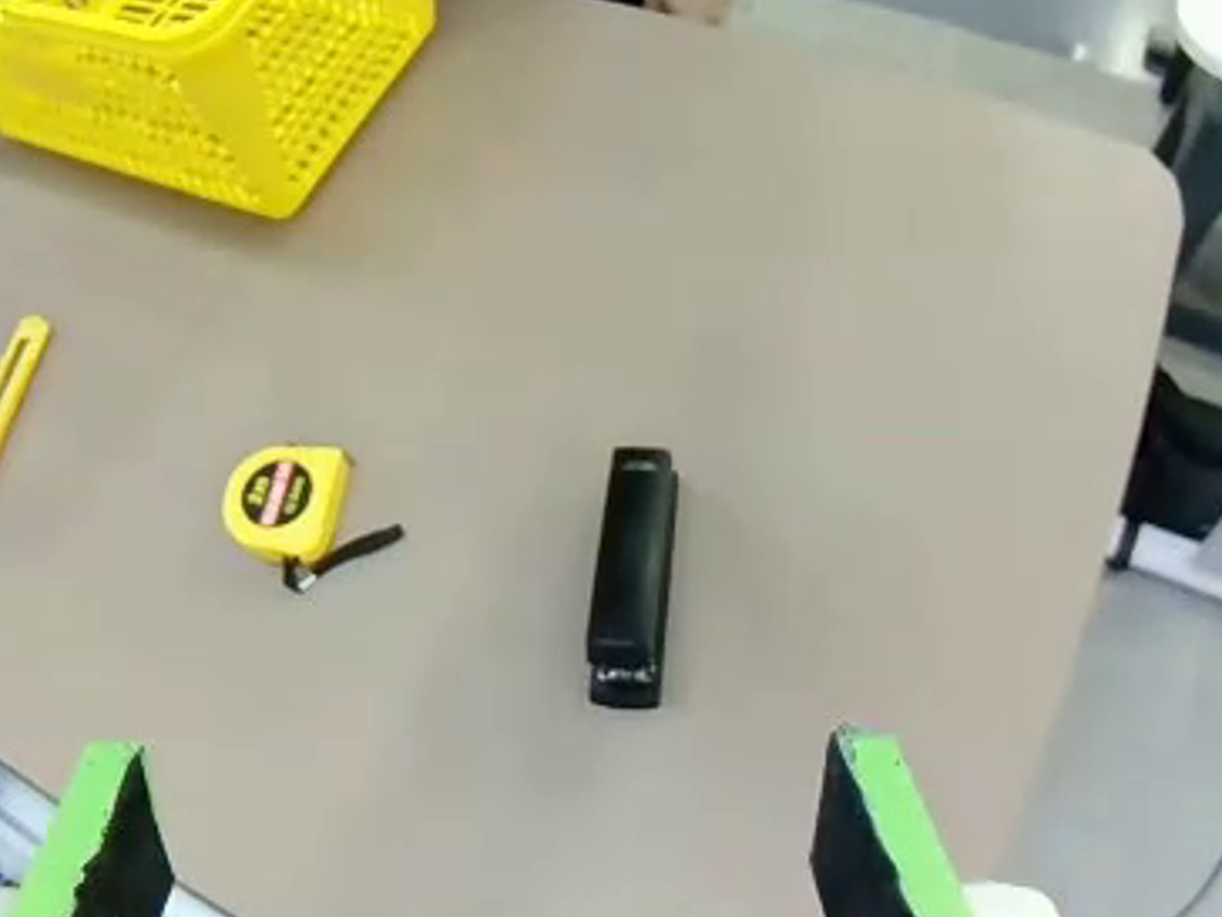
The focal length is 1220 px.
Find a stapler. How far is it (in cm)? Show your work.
Location: (636, 572)
Endpoints: (620, 708), (641, 446)
Size in the image = √((641 − 620)² + (708 − 446)²) = 263 px
Real size ≈ 12.1 cm
Distance from the camera = focal length × real size / size in the image = 1220 × 12.1 / 263 = 56.1 cm
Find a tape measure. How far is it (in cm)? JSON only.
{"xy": [283, 505], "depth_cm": 61.0}
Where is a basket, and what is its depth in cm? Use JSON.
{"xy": [193, 95], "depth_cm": 61.0}
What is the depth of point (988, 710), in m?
0.507
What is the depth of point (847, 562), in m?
0.558
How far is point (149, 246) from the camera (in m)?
0.747
